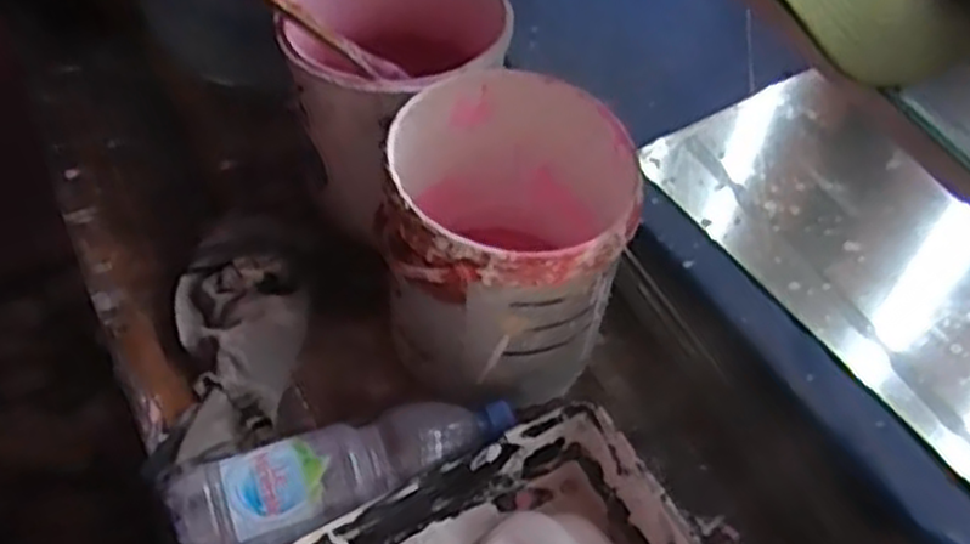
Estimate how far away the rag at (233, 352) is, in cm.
71.6
